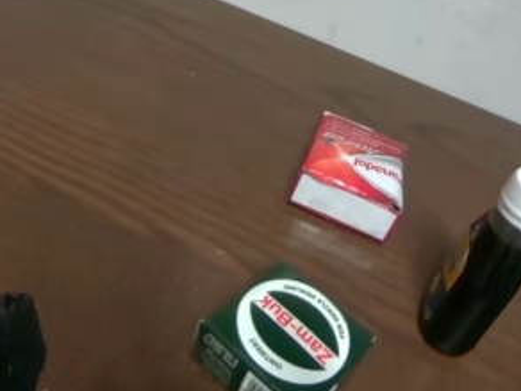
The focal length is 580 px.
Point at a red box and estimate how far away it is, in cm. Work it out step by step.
Location: (347, 186)
Endpoints: (307, 157), (401, 195)
Span in pixels = sqrt((401 - 307)^2 + (195 - 157)^2) = 101 px
True span: about 6.5 cm
Distance from the camera = focal length * true span / span in pixels = 580 * 6.5 / 101 = 37.3 cm
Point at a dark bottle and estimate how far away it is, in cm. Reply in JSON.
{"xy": [479, 281], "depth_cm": 29.7}
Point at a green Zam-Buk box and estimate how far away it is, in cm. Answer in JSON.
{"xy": [281, 343], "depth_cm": 25.8}
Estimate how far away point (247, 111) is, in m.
0.461
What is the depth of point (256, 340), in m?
0.255
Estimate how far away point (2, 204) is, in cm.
30.5
